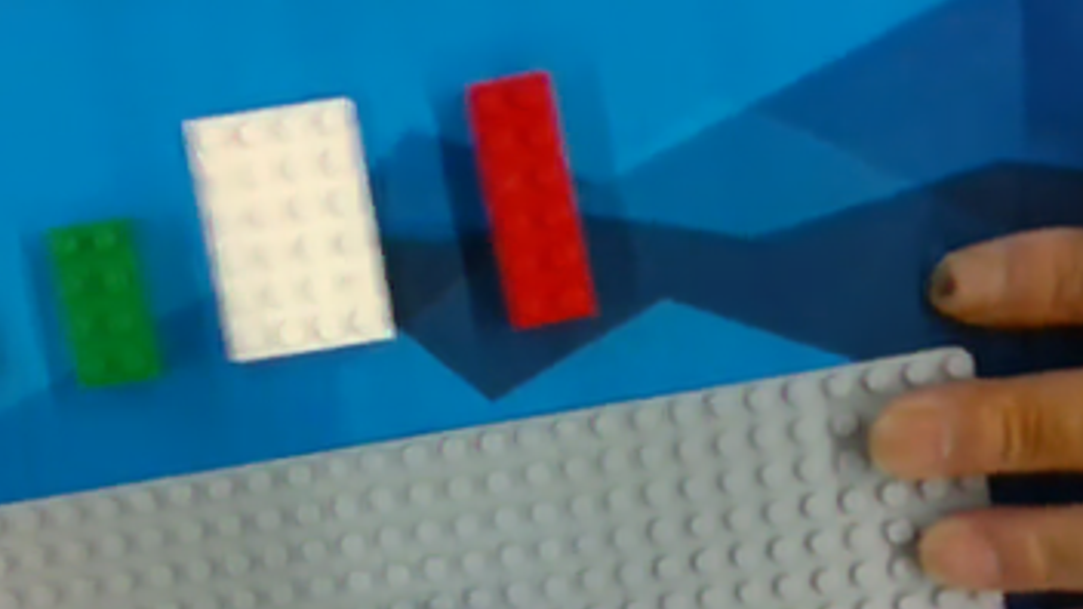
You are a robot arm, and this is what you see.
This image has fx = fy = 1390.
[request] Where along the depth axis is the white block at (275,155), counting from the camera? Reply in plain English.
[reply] From the lens, the white block at (275,155) is about 27.7 centimeters away.
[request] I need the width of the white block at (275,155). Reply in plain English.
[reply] To grasp the white block at (275,155), the gripper must open about 3.4 centimeters.
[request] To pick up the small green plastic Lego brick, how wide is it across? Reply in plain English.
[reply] For the small green plastic Lego brick, the width is 1.6 centimeters.
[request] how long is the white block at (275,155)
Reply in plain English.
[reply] The overall length of the white block at (275,155) works out to 4.8 centimeters.
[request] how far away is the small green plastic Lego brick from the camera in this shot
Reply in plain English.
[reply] Along the camera's viewing axis, the small green plastic Lego brick is 27.2 centimeters out.
